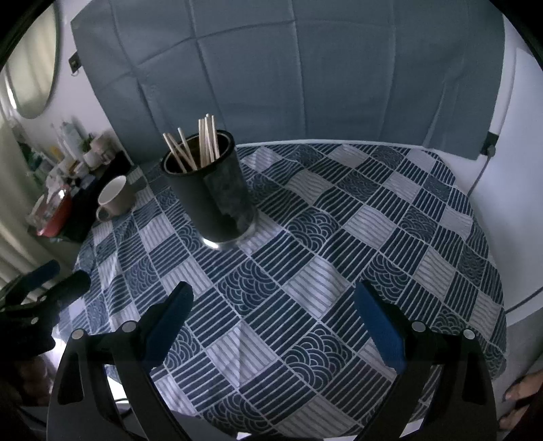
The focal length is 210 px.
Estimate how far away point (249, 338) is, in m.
0.26
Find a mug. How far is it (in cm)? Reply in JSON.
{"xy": [117, 198], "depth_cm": 40.3}
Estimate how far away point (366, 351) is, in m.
0.22
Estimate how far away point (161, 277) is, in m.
0.33
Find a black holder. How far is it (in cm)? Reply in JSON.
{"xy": [212, 193], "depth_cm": 26.1}
